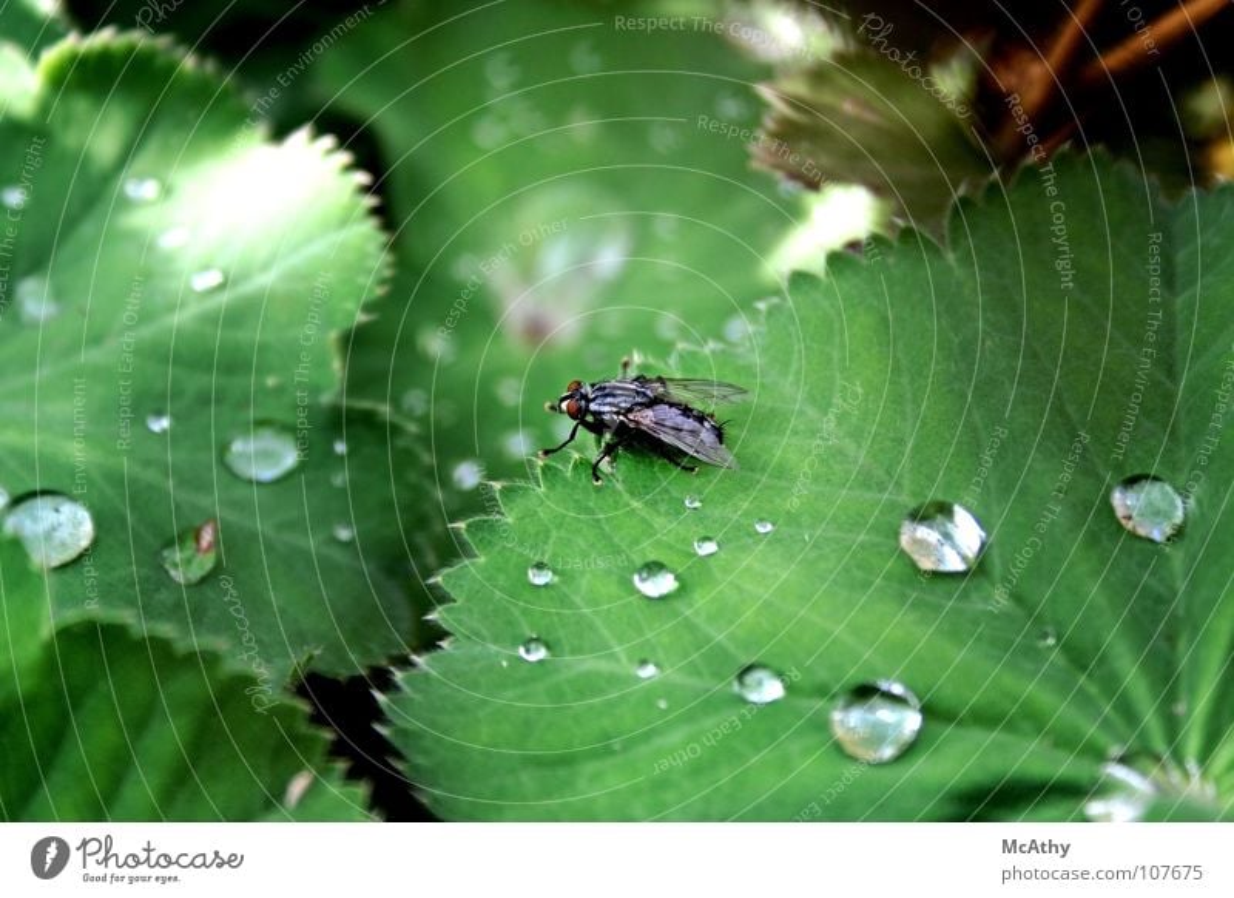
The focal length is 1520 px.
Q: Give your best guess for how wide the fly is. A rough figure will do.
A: 4 millimetres
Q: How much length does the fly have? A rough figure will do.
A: 11 millimetres
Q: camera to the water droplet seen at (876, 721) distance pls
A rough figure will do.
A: 90 millimetres
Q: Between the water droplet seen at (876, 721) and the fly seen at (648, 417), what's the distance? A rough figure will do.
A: 23 millimetres
